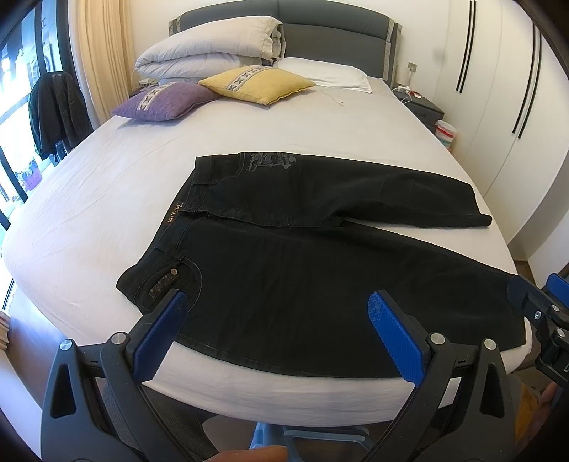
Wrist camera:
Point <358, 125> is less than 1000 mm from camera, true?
Yes.
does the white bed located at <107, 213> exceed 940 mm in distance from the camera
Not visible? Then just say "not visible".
No.
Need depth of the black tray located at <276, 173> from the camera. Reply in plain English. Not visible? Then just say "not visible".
not visible
